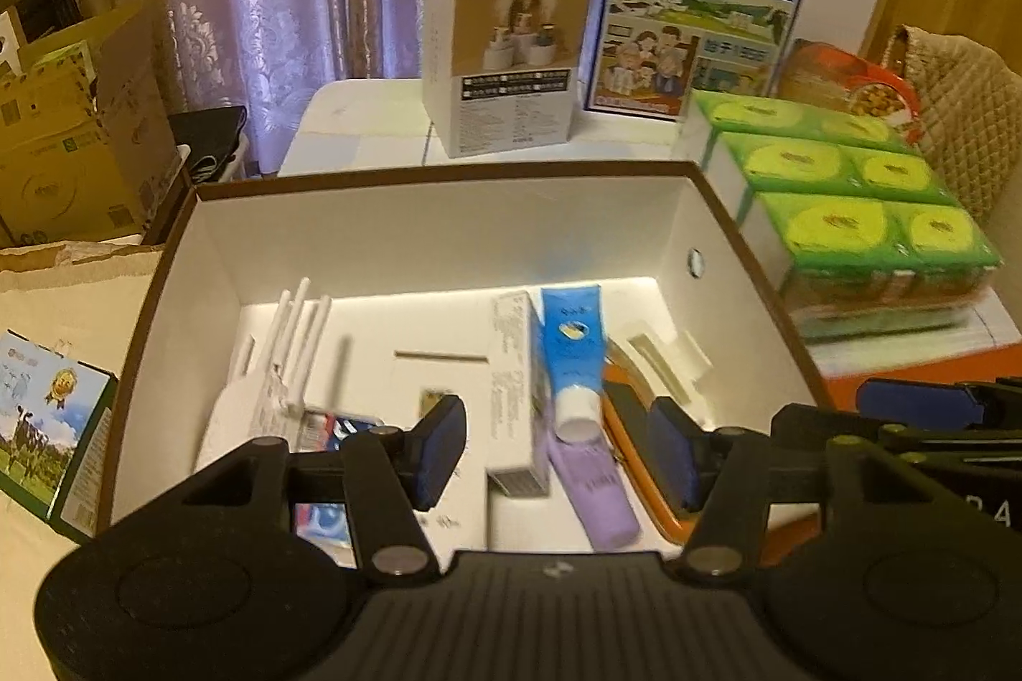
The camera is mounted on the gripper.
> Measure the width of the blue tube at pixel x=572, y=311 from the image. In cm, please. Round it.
Around 4 centimetres, I'd say.
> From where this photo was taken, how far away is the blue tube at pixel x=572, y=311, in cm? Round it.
It's roughly 39 centimetres from the lens.
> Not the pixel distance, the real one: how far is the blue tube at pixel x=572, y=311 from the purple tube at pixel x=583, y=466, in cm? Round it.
13 centimetres or so.
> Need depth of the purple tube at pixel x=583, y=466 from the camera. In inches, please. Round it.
Estimated at 12 inches.
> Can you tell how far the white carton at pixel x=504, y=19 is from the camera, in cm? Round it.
Its depth is about 43 centimetres.
